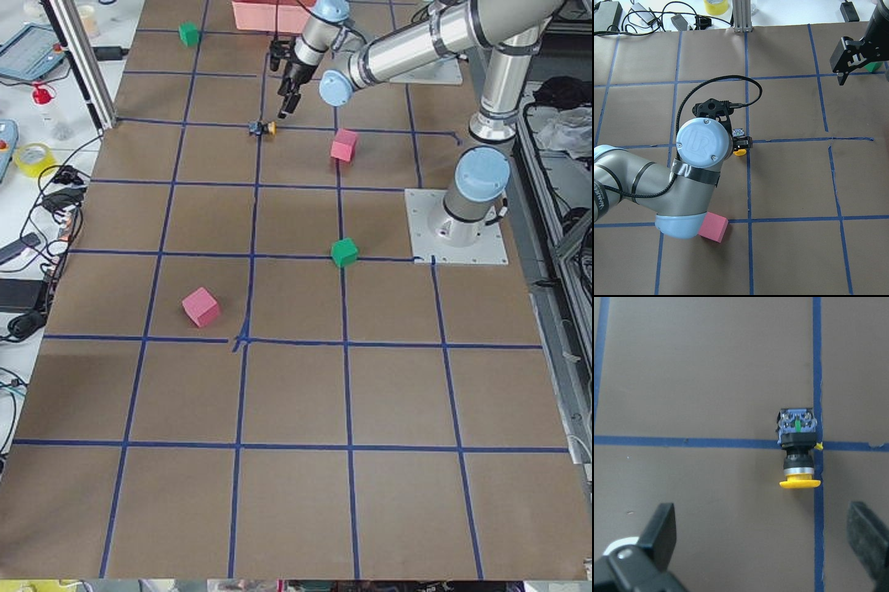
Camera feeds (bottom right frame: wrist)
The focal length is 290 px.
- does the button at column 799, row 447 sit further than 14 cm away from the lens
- Yes.
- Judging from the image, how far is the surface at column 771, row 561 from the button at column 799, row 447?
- 11.5 cm.
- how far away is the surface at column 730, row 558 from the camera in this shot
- 28.1 cm.
